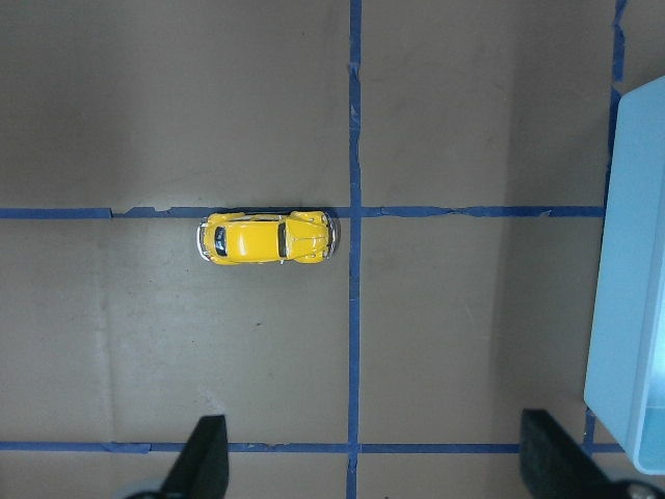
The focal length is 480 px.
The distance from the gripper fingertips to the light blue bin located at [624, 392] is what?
Approximately 13.1 inches
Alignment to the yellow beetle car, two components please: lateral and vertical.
1.6 inches to the left; 1.6 inches up
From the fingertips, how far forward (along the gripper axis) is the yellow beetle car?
Approximately 10.7 inches
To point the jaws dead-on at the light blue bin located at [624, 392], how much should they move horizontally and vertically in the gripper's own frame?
8.9 inches to the right; 3.4 inches down
